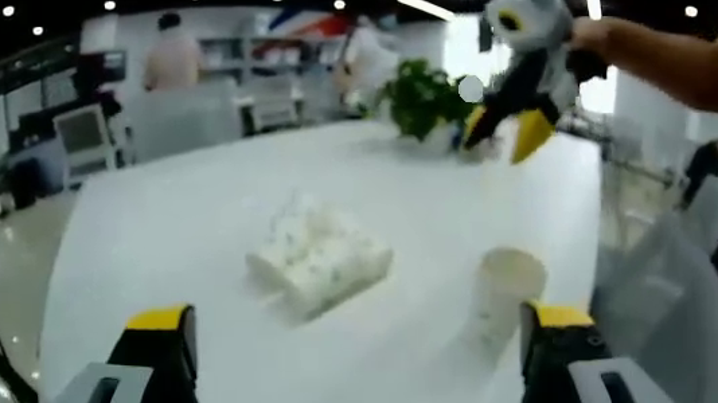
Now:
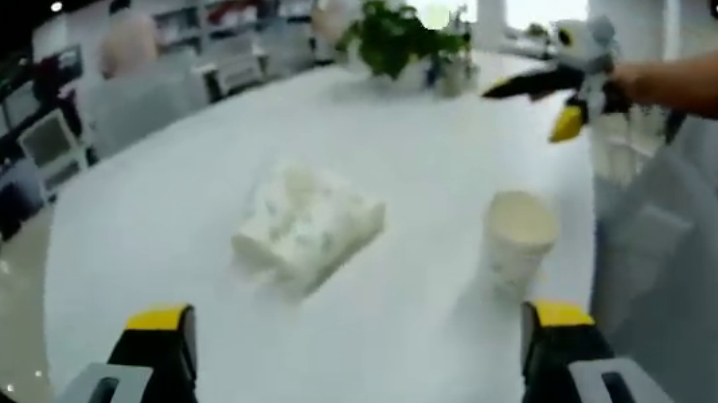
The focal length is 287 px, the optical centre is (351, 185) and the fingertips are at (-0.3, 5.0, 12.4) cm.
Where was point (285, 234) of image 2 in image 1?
[299, 263]
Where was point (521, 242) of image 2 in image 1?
[510, 293]
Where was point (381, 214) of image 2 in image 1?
[388, 260]
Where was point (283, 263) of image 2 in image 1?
[292, 288]
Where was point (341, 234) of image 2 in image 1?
[349, 272]
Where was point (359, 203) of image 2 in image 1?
[369, 246]
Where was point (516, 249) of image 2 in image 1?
[505, 298]
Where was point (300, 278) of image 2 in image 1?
[306, 304]
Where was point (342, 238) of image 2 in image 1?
[349, 276]
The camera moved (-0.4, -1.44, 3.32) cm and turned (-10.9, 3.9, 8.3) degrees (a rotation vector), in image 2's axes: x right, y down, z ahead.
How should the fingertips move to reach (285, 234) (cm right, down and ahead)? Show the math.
In image 1: (299, 263)
Lens distortion: too large to triangulate
Depth ≈ 28.9 cm
Right of the camera ≈ -6.8 cm
Down from the camera ≈ 5.1 cm
From the fingertips = (right, down, depth) − fingertips = (-6.8, 5.1, 28.9) − (-0.3, 5.0, 12.4) = (-6.5, 0.1, 16.5) cm
Between the fingers? no
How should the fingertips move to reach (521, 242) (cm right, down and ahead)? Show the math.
In image 1: (510, 293)
Lens distortion: too large to triangulate
Depth ≈ 19.2 cm
Right of the camera ≈ 13.2 cm
Down from the camera ≈ 4.4 cm
From the fingertips = (right, down, depth) − fingertips = (13.2, 4.4, 19.2) − (-0.3, 5.0, 12.4) = (13.5, -0.6, 6.8) cm
Between the fingers? no
